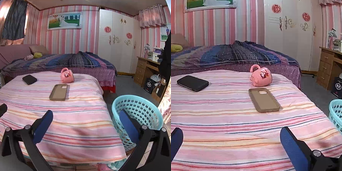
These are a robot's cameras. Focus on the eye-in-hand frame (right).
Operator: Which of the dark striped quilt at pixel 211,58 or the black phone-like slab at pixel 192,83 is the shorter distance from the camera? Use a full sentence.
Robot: Weighing the dark striped quilt at pixel 211,58 against the black phone-like slab at pixel 192,83 for camera distance, the nearer is the black phone-like slab.
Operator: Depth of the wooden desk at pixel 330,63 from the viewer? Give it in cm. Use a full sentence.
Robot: Along the camera's viewing axis, the wooden desk at pixel 330,63 is 182.7 centimetres out.
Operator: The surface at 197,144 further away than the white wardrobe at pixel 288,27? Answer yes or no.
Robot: no
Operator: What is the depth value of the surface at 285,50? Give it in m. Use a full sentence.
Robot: The camera is separated from the surface at 285,50 by 2.465 metres.
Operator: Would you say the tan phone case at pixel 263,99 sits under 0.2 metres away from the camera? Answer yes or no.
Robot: no
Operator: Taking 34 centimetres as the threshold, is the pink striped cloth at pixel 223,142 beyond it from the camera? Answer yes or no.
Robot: no
